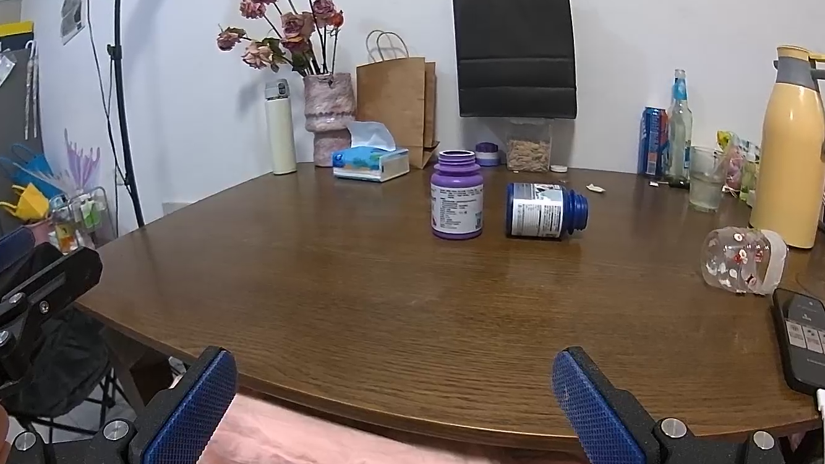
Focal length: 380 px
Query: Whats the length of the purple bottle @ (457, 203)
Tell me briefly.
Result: About 0.106 meters, I think.
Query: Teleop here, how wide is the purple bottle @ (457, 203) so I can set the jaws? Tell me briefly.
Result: roughly 0.062 meters
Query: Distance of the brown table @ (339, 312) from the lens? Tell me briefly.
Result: Roughly 0.313 meters.
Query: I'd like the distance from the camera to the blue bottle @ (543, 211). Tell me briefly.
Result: 0.406 meters or so.
